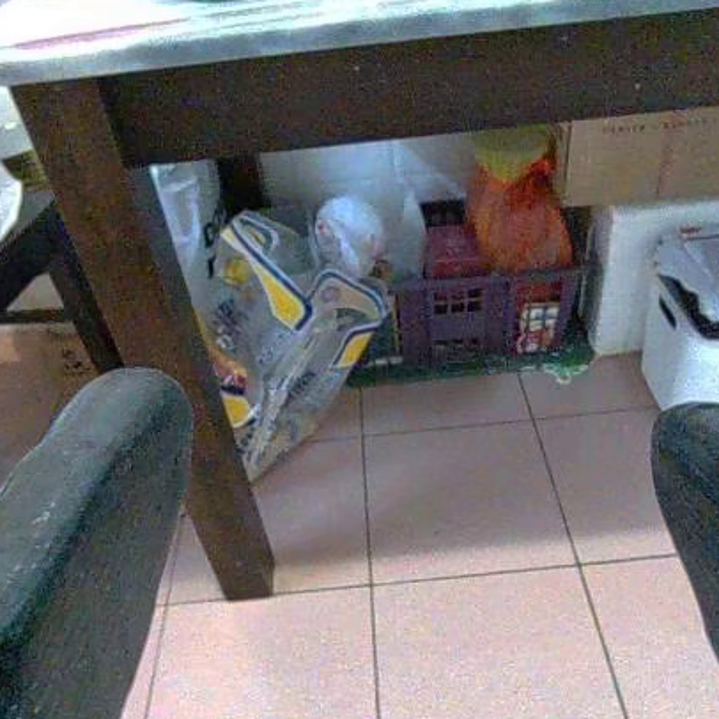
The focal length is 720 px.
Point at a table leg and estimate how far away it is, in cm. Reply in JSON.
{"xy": [133, 273], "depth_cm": 57.6}
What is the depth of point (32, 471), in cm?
7.0
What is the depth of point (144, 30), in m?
0.456
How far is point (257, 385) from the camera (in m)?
0.984
